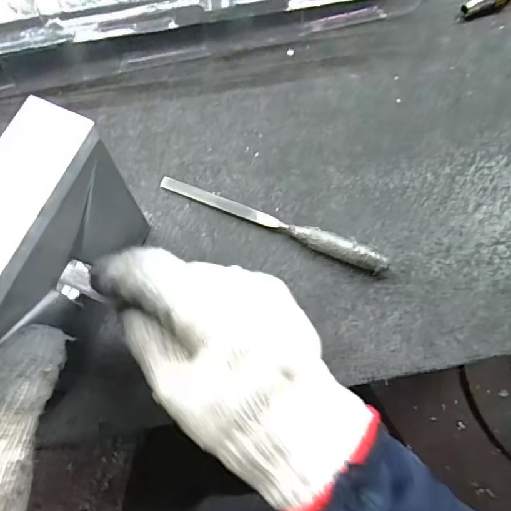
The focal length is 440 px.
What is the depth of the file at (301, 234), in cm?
31.9
